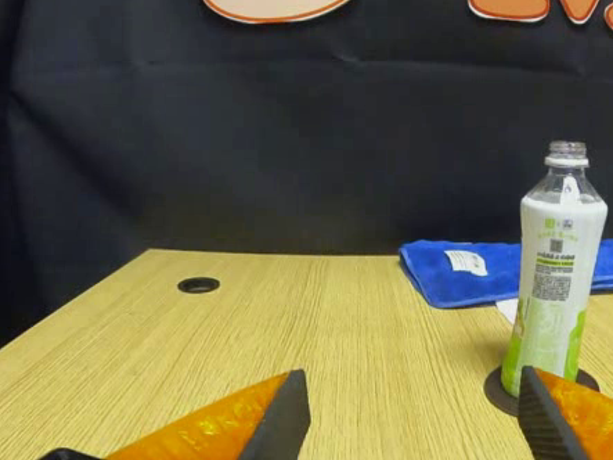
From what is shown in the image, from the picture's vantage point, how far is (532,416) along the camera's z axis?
0.116 metres

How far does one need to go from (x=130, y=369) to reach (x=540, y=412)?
0.372 metres

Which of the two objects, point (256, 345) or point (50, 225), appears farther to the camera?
point (50, 225)

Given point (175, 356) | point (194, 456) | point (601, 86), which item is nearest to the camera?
point (194, 456)

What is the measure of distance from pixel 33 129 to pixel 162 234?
32.2cm

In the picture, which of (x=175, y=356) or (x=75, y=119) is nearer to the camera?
(x=175, y=356)

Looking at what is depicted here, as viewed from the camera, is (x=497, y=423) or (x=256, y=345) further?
(x=256, y=345)

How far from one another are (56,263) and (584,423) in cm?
85.3

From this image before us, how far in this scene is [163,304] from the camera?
1.736ft

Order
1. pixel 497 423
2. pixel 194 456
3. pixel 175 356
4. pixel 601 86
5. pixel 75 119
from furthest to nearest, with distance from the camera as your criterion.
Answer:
pixel 75 119
pixel 601 86
pixel 175 356
pixel 497 423
pixel 194 456

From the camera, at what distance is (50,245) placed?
731 millimetres

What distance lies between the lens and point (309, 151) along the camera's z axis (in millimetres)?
633

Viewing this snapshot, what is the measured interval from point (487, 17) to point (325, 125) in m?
0.296

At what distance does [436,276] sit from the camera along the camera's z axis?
540mm

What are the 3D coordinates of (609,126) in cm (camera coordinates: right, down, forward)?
(44.5, -17.1, 52.8)

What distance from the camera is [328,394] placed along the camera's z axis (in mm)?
345

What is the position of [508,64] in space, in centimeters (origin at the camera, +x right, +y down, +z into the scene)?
(28.1, -27.0, 54.3)

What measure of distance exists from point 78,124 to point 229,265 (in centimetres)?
36.6

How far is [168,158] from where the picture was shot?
0.659m

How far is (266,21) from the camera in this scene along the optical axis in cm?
57.1

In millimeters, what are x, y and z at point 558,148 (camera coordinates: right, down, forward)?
(167, -61, 256)

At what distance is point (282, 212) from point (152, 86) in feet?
0.985

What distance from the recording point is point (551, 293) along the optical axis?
26.5cm
